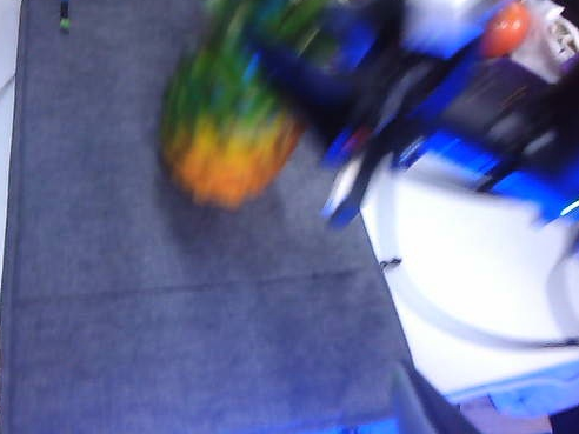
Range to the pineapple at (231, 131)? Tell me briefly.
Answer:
The pineapple at (231, 131) sits about 35.2 cm away.
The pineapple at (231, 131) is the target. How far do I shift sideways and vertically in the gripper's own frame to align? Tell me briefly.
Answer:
The gripper should go 0.1 cm right and 7.9 cm down.
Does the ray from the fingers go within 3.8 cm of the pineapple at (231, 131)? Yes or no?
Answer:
No.
